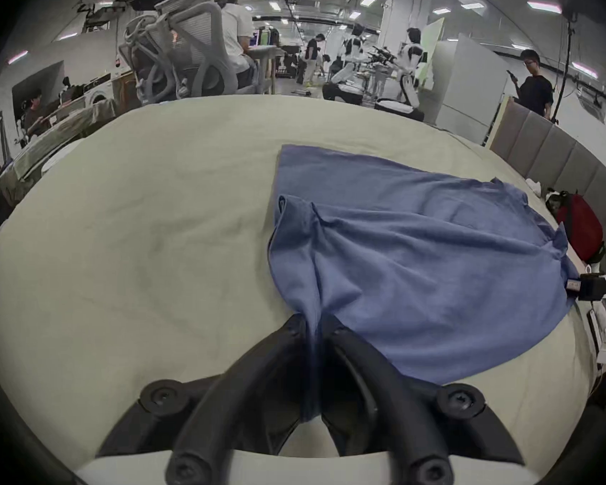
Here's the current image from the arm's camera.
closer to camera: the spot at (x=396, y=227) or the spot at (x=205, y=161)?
the spot at (x=396, y=227)

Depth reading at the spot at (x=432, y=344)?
around 131mm

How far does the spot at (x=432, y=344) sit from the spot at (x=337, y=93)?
around 3665mm

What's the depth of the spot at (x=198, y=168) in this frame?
around 247mm

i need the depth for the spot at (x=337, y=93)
around 2728mm

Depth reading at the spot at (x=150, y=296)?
around 126mm

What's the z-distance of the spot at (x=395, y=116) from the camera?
around 681mm

